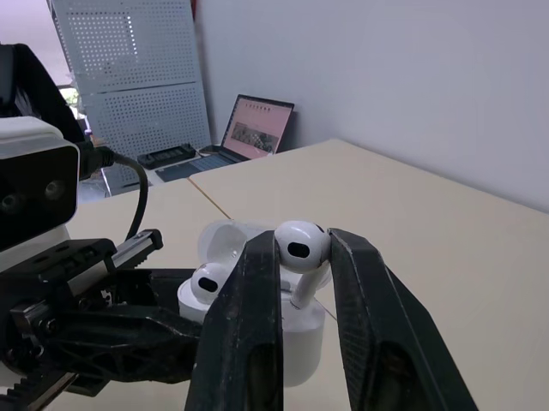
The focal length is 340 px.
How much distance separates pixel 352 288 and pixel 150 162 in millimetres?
1060

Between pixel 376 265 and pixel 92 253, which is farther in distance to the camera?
pixel 92 253

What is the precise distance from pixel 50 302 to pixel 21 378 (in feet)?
0.093

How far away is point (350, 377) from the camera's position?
0.236ft

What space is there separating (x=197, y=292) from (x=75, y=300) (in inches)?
1.97

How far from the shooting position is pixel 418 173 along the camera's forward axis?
64.9 centimetres

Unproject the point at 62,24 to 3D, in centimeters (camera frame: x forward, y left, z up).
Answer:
(98.8, 64.4, 55.5)

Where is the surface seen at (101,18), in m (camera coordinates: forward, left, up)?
(1.016, 0.540, 0.589)

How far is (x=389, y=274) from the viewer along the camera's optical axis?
73 mm

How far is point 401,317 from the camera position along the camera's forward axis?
0.064 m

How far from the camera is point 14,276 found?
115 millimetres

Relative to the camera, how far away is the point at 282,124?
0.951 m

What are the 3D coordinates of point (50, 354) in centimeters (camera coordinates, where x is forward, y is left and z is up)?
(11.2, 7.7, -5.0)

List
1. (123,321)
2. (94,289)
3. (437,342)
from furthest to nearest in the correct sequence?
(94,289), (123,321), (437,342)

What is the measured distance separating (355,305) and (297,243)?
30 mm

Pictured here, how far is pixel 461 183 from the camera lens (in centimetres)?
66.2

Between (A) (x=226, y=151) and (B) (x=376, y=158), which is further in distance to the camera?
(A) (x=226, y=151)

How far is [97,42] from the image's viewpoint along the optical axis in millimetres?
1031

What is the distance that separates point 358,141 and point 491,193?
1.079 ft

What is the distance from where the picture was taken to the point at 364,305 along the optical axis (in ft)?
0.215

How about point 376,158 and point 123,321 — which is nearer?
point 123,321

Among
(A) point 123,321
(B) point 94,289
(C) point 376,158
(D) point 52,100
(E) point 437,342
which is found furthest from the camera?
(D) point 52,100

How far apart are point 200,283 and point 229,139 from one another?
1.017 metres
